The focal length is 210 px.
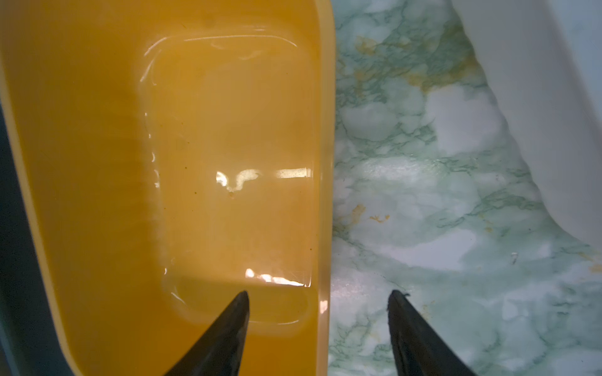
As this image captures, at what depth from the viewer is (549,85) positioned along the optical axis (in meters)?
0.09

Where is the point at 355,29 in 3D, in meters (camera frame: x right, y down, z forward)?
(0.025, -0.092, 0.134)

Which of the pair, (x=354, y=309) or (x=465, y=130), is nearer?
(x=465, y=130)

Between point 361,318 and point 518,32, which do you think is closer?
point 518,32

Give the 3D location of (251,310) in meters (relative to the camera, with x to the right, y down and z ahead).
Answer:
(-0.055, 0.101, 0.176)

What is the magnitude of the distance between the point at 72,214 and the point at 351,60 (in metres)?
0.20

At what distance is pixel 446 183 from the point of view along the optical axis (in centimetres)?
14.2

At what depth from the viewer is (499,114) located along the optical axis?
5.16 inches

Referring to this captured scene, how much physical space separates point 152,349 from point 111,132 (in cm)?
15.1

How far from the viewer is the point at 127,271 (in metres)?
0.16

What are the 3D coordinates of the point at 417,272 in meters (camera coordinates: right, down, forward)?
(0.074, 0.062, 0.155)

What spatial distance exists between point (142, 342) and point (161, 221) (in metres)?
0.08

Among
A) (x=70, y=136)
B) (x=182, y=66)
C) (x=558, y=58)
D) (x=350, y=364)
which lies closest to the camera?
(x=558, y=58)

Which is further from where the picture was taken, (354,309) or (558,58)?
(354,309)

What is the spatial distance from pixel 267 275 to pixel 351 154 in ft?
0.37

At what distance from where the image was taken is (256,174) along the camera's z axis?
0.512ft

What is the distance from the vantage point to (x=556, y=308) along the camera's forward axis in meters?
0.15

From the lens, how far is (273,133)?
0.15 metres

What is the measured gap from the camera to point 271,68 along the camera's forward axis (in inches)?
5.60

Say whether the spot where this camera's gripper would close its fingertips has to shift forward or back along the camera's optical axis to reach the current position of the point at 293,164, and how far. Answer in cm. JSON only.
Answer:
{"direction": "forward", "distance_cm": 5.7}

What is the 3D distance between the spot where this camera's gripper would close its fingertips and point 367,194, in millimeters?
80

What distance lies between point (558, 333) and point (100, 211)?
32.9cm

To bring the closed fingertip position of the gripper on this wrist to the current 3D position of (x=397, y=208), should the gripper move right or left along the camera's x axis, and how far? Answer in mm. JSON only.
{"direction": "right", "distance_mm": 58}

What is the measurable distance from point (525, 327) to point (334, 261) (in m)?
0.14

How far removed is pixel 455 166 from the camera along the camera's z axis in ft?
0.46

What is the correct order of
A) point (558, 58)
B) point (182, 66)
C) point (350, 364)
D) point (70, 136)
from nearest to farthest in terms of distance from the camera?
point (558, 58)
point (70, 136)
point (182, 66)
point (350, 364)

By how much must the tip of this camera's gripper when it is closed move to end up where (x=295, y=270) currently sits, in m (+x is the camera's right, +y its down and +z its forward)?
(-0.015, 0.014, 0.071)
